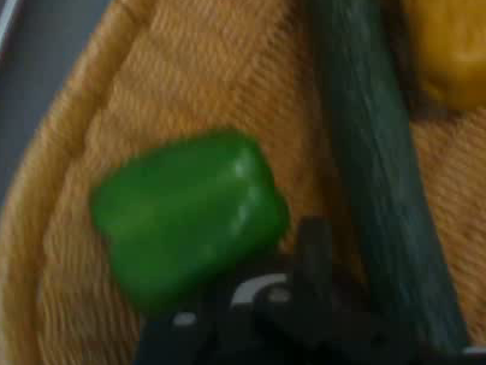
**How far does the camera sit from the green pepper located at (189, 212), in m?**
0.307 m.

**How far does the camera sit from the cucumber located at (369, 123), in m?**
0.326 m.

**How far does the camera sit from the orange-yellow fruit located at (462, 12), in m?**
0.327 m.

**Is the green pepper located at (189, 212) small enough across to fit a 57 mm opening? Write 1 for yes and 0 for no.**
0

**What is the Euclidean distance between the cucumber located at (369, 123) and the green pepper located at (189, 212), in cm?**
8.7 cm.

